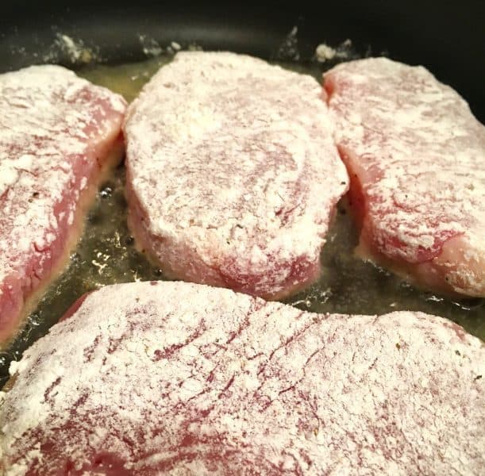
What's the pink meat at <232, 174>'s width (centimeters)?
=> 7.7
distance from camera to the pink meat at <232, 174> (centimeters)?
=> 30.4
